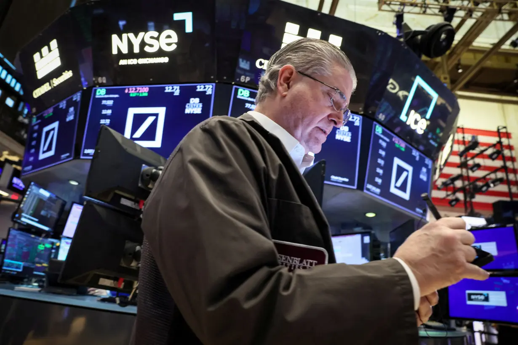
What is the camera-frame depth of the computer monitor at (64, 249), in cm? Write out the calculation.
Edge pixels: (66, 237), (61, 260)
Physical size across the view ≈ 29.7 cm
Size in pixels = √((66 - 61)² + (260 - 237)²) = 24 px
Focal length ≈ 360 px
Distance = focal length × physical size / size in pixels = 360 × 29.7 / 24 = 445.5 cm
